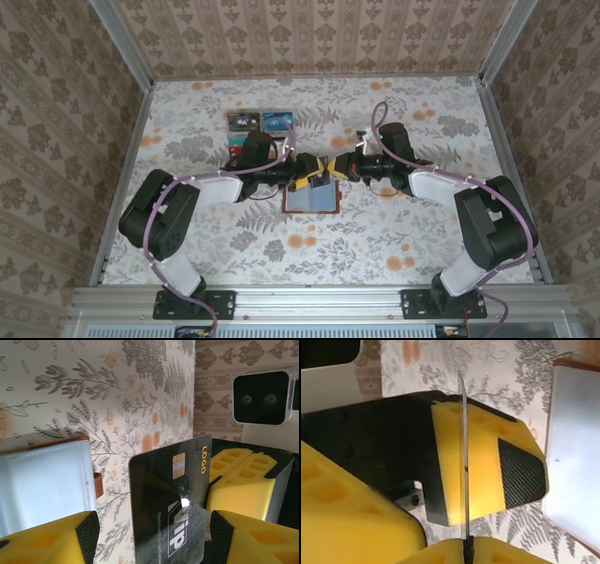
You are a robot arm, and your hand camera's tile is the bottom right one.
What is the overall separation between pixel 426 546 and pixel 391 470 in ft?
0.305

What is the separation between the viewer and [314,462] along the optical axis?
12.5cm

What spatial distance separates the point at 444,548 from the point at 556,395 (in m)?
0.178

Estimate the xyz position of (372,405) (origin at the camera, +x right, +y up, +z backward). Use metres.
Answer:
(-0.035, 0.021, -0.183)

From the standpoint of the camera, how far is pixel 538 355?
259 millimetres

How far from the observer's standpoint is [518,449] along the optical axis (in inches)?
5.98

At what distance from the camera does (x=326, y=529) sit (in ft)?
0.342

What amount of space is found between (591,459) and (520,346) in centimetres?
10.3

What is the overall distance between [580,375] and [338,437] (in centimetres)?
13.2

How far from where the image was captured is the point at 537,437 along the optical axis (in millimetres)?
275

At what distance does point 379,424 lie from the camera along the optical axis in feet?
0.614

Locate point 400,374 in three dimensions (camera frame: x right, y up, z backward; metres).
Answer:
(-0.071, 0.109, -0.566)

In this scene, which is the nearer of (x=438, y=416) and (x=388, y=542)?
(x=388, y=542)

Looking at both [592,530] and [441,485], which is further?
[592,530]

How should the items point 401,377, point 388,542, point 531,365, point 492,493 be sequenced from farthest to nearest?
1. point 401,377
2. point 531,365
3. point 492,493
4. point 388,542

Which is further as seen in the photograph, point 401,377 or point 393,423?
point 401,377

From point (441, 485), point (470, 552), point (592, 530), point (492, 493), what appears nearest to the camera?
point (470, 552)

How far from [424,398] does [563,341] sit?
0.336 feet

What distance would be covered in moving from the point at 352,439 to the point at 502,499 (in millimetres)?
69

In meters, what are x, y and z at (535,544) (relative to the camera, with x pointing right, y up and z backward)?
(0.061, -0.066, -0.299)

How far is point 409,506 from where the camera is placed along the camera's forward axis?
0.721ft

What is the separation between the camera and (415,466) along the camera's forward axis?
198 mm

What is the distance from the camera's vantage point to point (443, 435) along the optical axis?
17.8 centimetres
